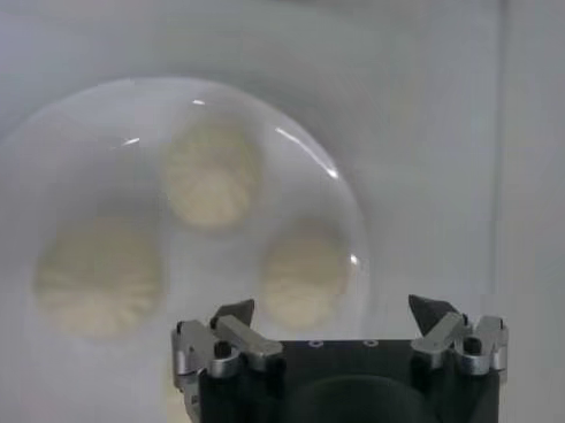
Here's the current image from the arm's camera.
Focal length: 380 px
Point (475, 16) vs point (122, 99): is the first one farther from the camera? (yes/no)
=> yes
Is point (236, 245) in excess of 0.2 m from the lens? (yes/no)
=> yes
What is the Euclidean distance between point (236, 245) and point (475, 16) in metres? Digits only.
=> 0.393
In terms of distance from the camera, by what margin does point (536, 169) exceed point (195, 130) in metres? Digits only.
=> 0.078
Could you estimate how far point (94, 148) is from the camera in metres? Digits only.
=> 0.290
distance from point (536, 169) to point (476, 252) in metres? Digits only.
=> 0.112
